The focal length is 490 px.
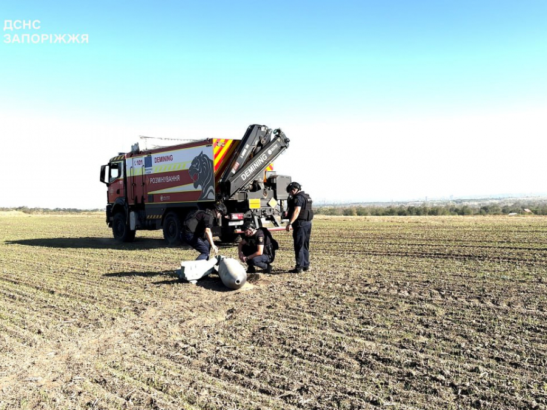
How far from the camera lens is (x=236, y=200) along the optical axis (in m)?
14.0

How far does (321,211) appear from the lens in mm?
50273

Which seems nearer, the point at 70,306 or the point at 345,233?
the point at 70,306

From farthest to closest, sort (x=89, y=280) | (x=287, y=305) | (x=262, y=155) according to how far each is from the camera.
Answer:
(x=262, y=155) > (x=89, y=280) > (x=287, y=305)

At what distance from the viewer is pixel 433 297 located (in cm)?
716

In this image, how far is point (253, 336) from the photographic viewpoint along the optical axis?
5.65 metres

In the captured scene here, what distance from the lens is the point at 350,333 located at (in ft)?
18.2

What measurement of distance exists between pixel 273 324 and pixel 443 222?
20228 mm

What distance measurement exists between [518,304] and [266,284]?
13.5ft

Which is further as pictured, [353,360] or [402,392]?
[353,360]

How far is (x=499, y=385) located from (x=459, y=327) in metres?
1.70

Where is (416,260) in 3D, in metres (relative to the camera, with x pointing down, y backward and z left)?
(1.28, -11.13, -3.31)

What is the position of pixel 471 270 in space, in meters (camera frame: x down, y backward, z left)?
(1.30, -9.42, -3.91)

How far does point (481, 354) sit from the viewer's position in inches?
183

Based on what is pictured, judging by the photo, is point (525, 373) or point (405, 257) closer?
point (525, 373)

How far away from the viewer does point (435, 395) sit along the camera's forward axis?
3.83 m

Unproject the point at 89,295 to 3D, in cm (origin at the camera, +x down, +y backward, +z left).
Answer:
(147, -821, 298)

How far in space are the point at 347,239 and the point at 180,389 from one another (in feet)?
42.0

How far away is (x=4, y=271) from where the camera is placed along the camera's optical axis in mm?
10977

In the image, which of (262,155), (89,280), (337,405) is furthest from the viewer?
(262,155)

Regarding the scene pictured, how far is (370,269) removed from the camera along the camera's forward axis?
10063 mm

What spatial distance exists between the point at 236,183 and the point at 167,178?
2807 millimetres

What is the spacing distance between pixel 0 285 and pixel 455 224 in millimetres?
18735
